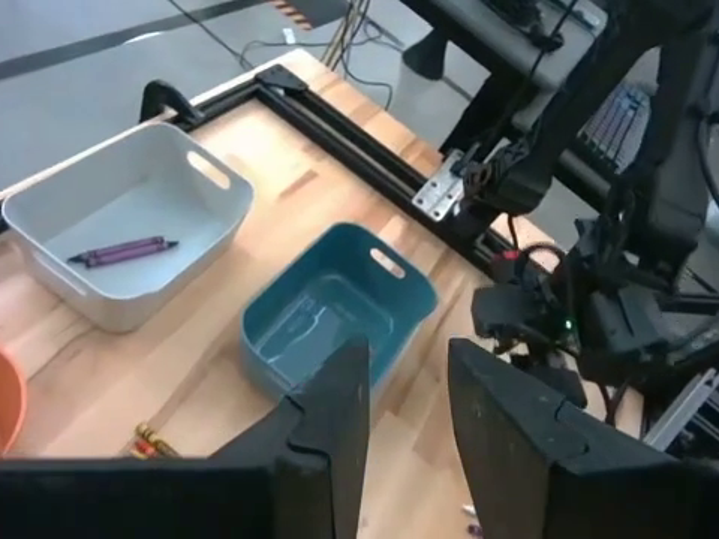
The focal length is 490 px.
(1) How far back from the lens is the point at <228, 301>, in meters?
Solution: Approx. 0.519 meters
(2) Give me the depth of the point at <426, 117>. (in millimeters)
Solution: Approx. 2495 millimeters
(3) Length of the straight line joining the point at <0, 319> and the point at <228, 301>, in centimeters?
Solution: Approx. 19.8 centimeters
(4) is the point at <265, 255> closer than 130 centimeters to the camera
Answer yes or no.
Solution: Yes
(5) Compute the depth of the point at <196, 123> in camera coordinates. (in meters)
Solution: Approx. 0.634 meters
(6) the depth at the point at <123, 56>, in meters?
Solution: Approx. 1.896 meters
